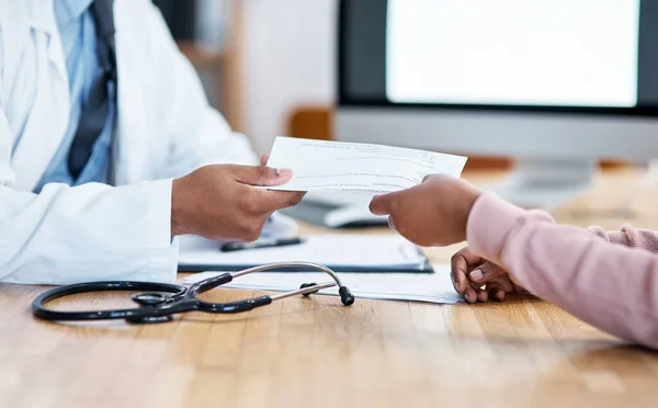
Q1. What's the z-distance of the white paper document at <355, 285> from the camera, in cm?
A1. 150 cm

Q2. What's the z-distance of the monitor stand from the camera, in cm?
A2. 225 cm

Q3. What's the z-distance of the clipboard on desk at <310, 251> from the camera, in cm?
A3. 168 cm

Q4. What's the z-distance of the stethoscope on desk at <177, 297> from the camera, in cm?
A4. 138 cm

